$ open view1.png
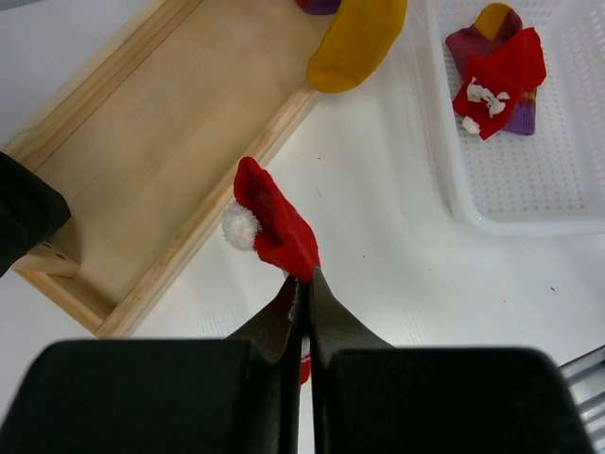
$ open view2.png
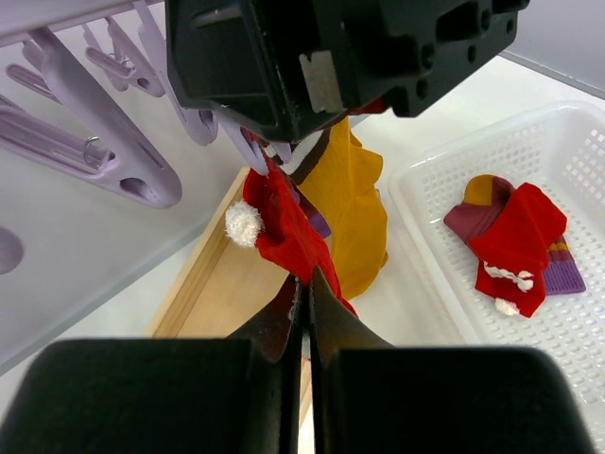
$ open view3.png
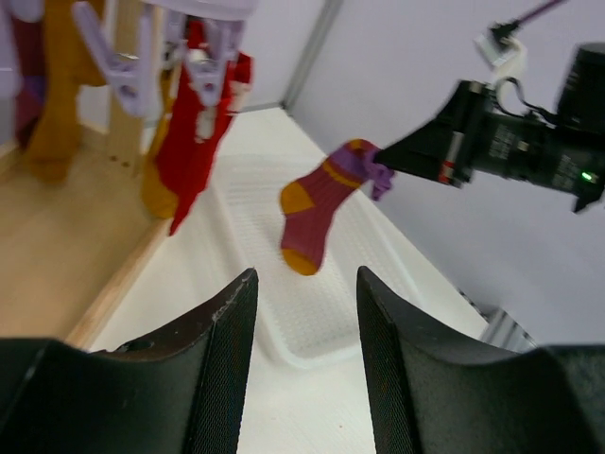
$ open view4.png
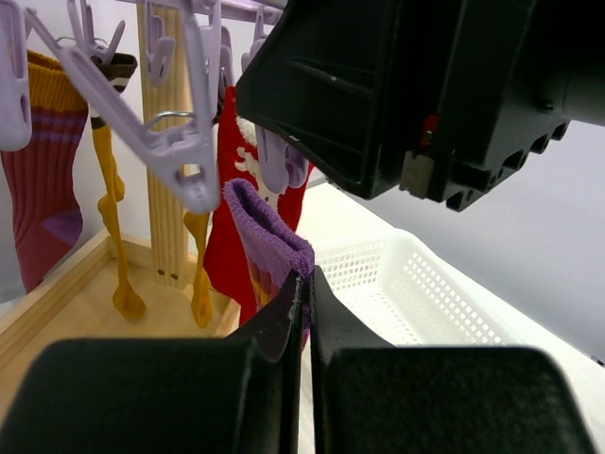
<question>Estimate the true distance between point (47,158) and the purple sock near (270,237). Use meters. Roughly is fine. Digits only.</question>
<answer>0.35</answer>
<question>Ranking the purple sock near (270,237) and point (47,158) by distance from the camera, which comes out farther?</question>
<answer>point (47,158)</answer>
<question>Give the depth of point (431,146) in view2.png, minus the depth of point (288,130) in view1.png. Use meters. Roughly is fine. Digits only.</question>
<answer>0.14</answer>
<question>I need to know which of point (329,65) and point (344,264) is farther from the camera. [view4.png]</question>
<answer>point (344,264)</answer>
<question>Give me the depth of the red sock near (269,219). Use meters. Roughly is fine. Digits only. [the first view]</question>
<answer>0.14</answer>
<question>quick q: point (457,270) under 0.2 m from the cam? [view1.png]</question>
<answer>No.</answer>
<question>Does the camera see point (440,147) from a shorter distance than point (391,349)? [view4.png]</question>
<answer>No.</answer>
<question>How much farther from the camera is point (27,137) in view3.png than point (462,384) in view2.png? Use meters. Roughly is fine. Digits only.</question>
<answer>0.45</answer>
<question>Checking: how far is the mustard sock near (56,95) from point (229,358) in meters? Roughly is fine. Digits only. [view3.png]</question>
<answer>0.50</answer>
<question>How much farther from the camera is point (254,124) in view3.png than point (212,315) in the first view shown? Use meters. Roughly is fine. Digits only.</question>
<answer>0.43</answer>
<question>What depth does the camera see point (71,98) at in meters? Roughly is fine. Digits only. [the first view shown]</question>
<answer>0.43</answer>
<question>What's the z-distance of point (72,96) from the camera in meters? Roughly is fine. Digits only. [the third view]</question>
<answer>0.47</answer>
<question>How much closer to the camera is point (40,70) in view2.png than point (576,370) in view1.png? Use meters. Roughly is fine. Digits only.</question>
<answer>0.34</answer>
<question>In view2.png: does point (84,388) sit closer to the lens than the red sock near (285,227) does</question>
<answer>Yes.</answer>
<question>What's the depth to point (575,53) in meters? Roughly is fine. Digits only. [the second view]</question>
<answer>0.62</answer>
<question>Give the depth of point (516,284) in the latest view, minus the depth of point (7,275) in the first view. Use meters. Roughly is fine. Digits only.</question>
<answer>0.30</answer>
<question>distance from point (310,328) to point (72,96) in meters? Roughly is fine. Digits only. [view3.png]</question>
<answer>0.46</answer>
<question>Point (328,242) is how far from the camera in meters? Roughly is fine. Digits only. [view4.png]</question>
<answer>0.54</answer>
